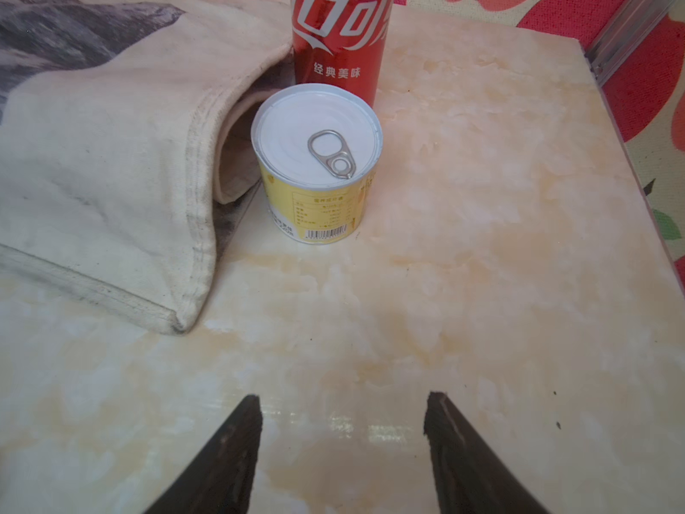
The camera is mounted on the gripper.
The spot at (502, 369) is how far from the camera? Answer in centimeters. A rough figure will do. 18 centimeters.
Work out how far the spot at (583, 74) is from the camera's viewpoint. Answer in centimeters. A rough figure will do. 34 centimeters.
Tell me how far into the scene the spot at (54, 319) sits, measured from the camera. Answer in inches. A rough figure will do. 7 inches.
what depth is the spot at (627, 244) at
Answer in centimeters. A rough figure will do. 24 centimeters.
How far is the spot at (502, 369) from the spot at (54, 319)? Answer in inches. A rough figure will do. 11 inches.
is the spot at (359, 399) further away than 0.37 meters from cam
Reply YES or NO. NO.
